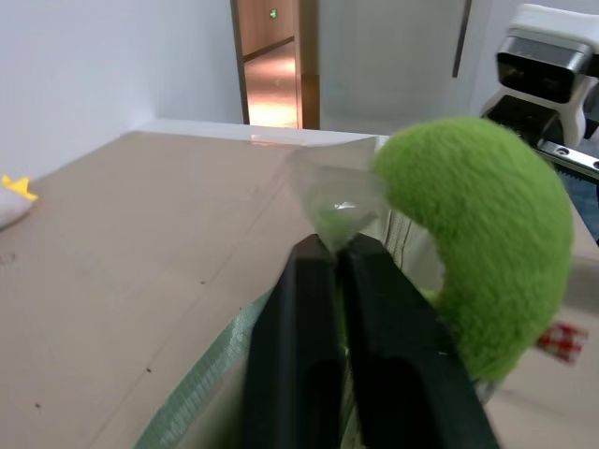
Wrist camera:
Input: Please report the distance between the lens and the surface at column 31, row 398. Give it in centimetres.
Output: about 26.1 cm
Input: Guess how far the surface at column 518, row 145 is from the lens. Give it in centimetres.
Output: about 7.3 cm
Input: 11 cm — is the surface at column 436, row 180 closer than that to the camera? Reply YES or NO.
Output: YES
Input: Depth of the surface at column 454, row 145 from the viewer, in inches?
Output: about 2.9 in
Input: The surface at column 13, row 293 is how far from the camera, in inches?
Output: about 13.8 in
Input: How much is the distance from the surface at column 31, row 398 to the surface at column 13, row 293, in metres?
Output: about 0.137 m
